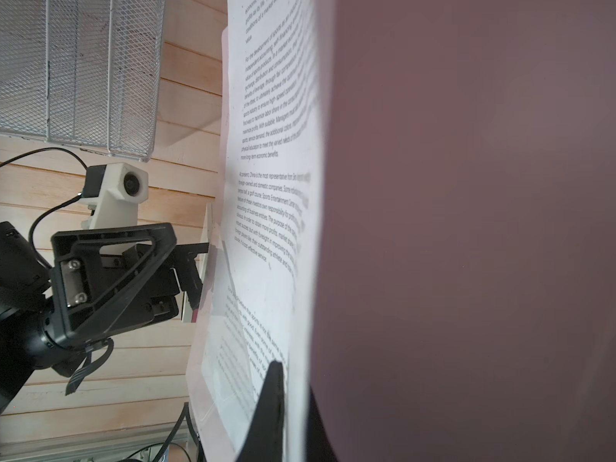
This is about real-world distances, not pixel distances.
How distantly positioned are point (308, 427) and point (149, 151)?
1.375 ft

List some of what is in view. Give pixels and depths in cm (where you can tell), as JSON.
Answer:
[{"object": "sheet", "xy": [271, 160], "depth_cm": 13.4}, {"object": "folder", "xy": [487, 200]}]

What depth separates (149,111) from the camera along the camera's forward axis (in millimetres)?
360

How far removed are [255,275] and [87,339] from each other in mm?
120

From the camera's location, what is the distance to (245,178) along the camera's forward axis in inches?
5.87

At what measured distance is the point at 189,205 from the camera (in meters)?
0.51

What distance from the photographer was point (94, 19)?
0.33 m

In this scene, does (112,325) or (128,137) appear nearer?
(112,325)

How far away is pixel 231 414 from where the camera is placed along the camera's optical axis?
0.12m

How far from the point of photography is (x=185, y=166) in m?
0.49

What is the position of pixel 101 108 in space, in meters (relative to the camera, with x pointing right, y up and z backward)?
(-0.316, 0.176, -0.358)

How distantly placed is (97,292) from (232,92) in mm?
149

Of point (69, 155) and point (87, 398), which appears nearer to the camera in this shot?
point (69, 155)

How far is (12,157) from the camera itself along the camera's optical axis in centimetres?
37.1

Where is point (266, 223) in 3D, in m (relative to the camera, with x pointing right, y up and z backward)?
(-0.022, 0.004, -0.132)

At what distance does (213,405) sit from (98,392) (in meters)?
0.65

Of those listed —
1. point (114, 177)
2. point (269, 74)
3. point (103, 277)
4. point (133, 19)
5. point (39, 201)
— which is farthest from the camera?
point (39, 201)

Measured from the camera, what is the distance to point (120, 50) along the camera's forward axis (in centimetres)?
31.8
